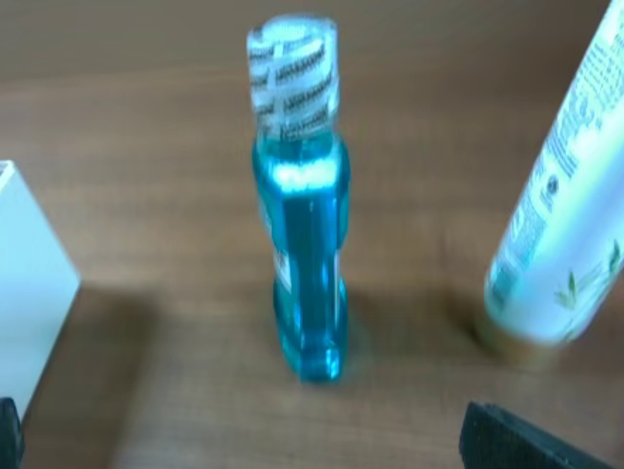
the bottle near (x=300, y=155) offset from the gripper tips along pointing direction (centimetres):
9.1
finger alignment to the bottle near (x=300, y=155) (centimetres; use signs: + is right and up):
(+1.6, +3.5)
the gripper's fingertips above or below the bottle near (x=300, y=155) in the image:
below
